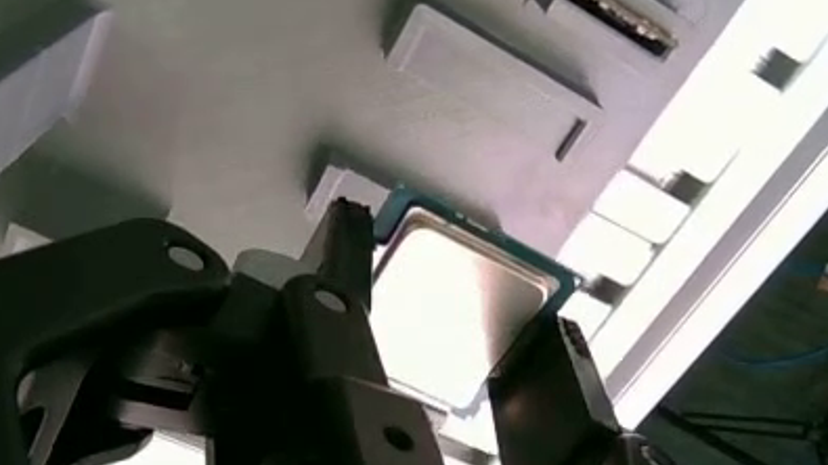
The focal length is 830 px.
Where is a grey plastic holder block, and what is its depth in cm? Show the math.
Pixel: (437, 51)
Edge pixels: (400, 31), (585, 134)
Span in the image = sqrt((585 - 400)^2 + (134 - 31)^2) = 212 px
Real span: about 5.6 cm
Distance from the camera = focal length * real span / span in the image = 830 * 5.6 / 212 = 21.9 cm
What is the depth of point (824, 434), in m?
1.205
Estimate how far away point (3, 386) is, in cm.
7.6
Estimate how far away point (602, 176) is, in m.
0.238
